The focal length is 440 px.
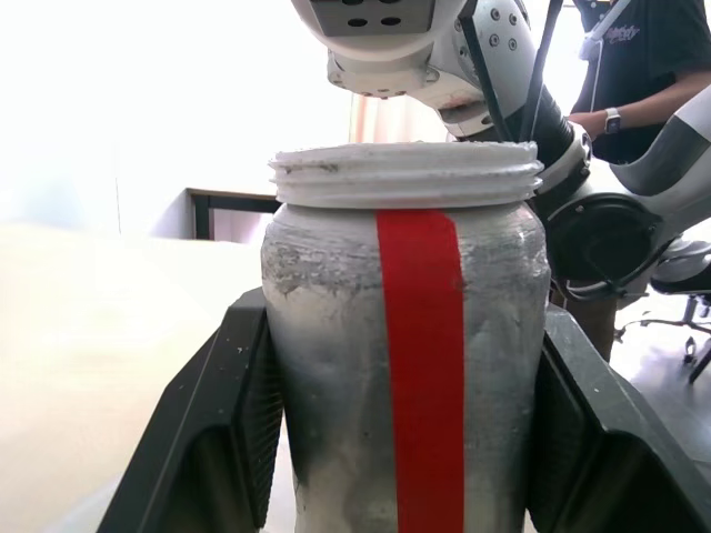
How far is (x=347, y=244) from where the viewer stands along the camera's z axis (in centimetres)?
6.0

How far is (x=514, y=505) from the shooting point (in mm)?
71

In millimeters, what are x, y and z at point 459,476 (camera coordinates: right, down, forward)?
(15, 30, 63)

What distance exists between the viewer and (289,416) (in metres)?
0.075

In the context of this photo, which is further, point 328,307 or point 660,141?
point 660,141

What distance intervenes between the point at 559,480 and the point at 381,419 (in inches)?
1.07

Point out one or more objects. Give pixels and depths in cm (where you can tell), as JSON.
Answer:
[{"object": "jar", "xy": [404, 334], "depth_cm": 5.9}, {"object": "person", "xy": [639, 56]}]

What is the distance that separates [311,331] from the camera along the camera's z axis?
0.211 feet

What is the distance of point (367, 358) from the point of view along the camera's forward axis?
2.40 inches

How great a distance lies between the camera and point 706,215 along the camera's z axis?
26.8cm

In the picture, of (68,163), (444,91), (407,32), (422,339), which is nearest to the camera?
(422,339)

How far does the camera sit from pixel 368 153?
59mm

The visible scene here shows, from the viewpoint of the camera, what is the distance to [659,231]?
27.1cm

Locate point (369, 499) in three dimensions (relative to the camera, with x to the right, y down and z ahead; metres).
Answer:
(0.002, 0.035, 0.067)

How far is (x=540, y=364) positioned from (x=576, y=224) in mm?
232

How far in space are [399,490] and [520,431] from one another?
0.81 inches

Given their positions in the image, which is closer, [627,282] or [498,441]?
[498,441]

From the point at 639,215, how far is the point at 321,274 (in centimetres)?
27.4
